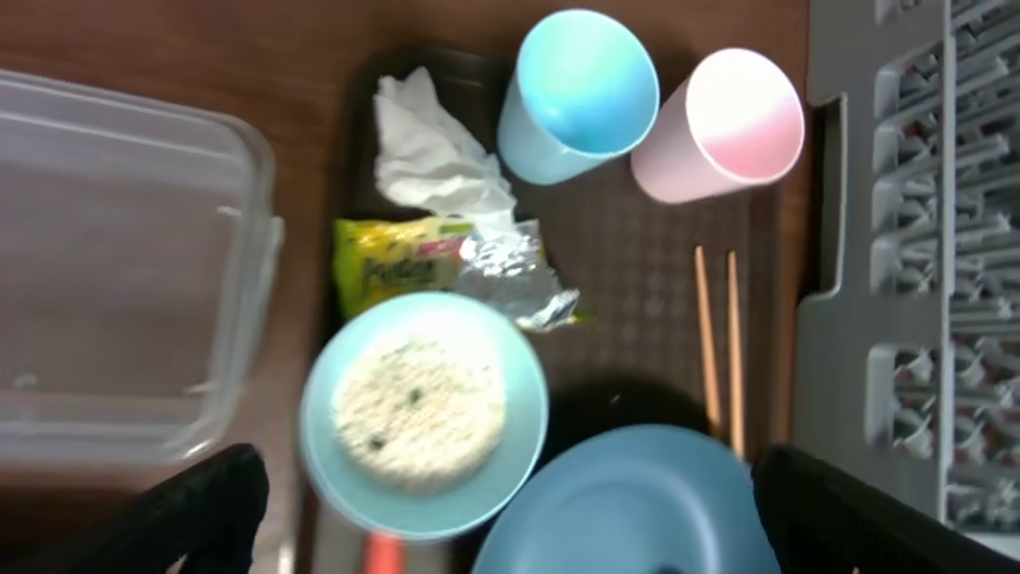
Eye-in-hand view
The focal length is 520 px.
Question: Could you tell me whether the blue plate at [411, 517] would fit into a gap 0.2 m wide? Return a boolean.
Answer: true

